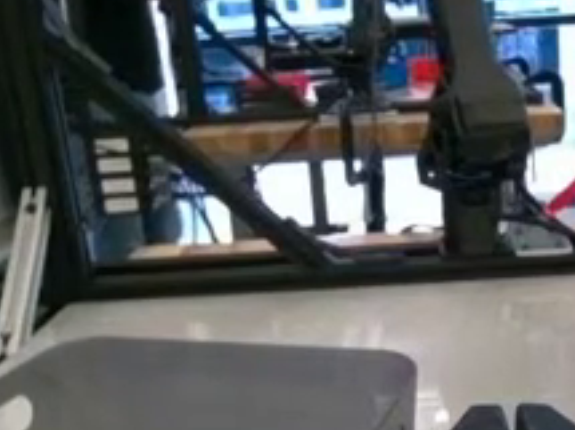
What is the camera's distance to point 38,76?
0.747 metres

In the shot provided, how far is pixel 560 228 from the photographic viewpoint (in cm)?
74.3

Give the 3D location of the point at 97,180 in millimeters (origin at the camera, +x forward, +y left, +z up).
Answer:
(799, 154, 26)

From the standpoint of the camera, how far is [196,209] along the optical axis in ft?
2.737

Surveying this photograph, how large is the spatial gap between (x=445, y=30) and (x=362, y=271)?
20.4 centimetres

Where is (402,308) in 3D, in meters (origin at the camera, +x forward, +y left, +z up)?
(0.695, -0.091, -0.074)

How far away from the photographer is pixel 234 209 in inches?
29.81

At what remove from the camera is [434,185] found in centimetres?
76.1

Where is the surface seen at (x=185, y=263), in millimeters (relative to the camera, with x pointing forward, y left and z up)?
(798, 83, -43)

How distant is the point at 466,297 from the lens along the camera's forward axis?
0.700 meters

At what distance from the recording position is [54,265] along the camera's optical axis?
77.9cm

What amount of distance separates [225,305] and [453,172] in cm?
21.5

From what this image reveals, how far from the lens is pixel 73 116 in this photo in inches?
30.42

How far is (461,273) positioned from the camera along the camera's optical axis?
2.444 ft
